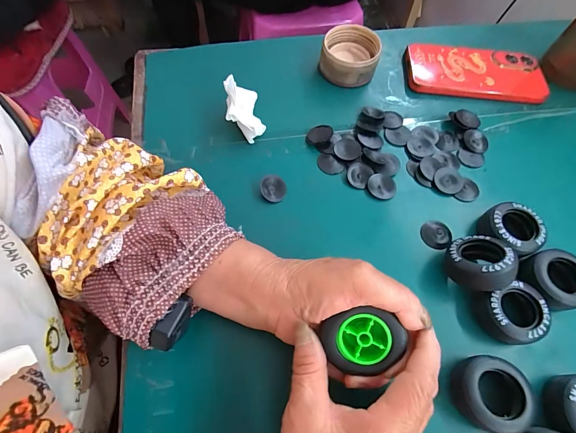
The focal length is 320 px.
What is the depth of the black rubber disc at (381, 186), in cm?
32.2
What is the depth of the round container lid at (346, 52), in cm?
38.7
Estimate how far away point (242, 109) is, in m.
0.321
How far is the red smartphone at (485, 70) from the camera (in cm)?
39.5
